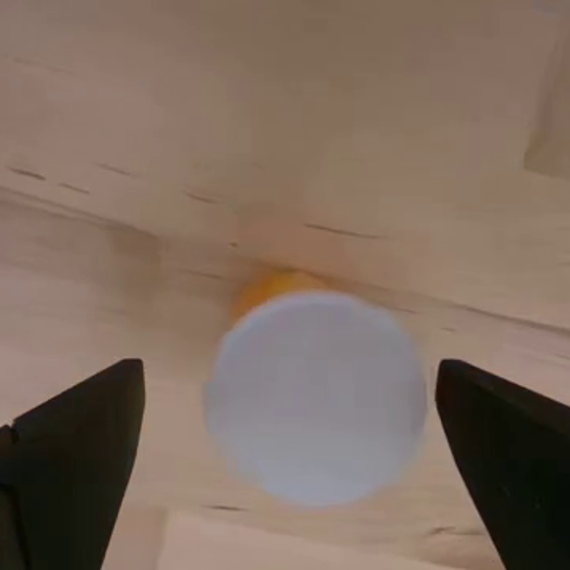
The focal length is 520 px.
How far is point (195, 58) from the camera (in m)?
0.15
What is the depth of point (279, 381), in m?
0.10
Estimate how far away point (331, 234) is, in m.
0.16
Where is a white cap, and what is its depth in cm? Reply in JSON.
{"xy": [317, 400], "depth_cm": 10.1}
